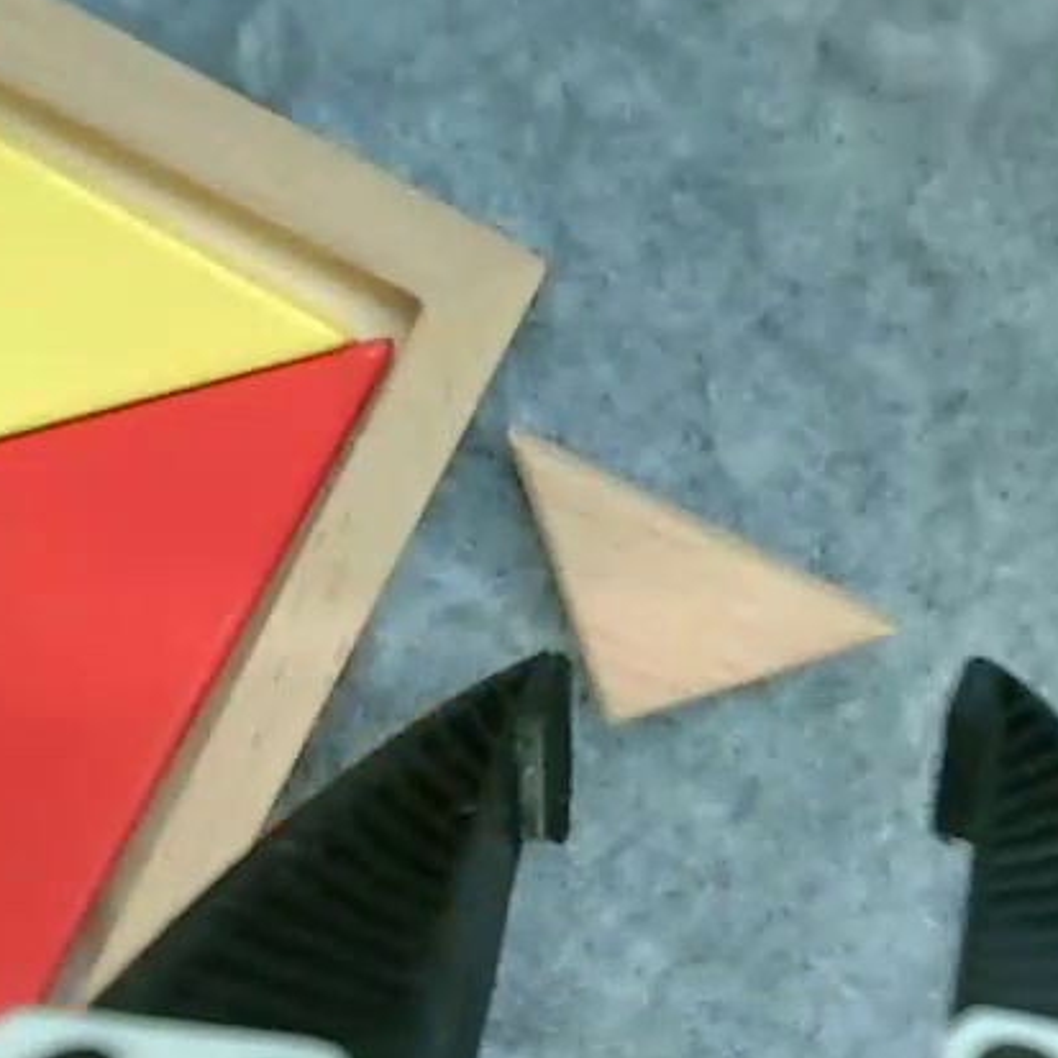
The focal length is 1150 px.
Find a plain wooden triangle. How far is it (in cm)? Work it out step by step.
Position in the image: (669, 587)
Edge pixels: (607, 718), (705, 523)
Apparent size = sqrt((705 - 607)^2 + (718 - 523)^2) = 218 px
Physical size: about 2.4 cm
Distance = focal length * physical size / apparent size = 1150 * 2.4 / 218 = 12.7 cm
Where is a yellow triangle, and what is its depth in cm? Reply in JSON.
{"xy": [6, 295], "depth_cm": 11.7}
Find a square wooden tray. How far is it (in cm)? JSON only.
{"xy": [452, 359], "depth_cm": 12.0}
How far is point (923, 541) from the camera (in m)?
0.133
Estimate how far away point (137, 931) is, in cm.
13.3
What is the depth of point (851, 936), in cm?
14.4
